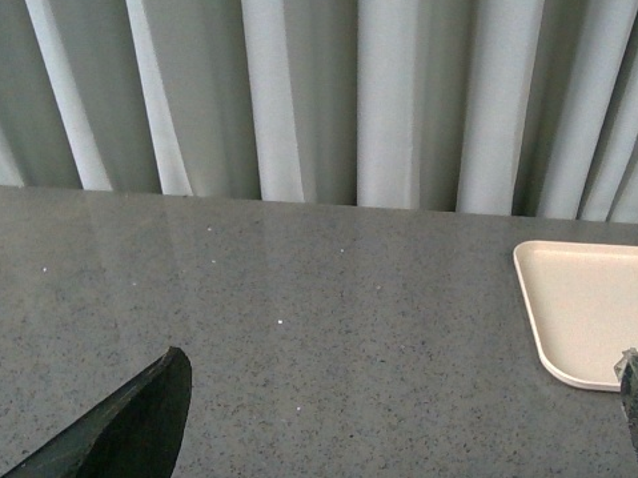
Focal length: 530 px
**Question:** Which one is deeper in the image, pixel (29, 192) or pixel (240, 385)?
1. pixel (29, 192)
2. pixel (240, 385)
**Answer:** 1.

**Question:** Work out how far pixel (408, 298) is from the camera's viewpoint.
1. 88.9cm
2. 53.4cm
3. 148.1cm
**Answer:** 2.

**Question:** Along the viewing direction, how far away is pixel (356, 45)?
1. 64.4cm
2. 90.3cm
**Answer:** 1.

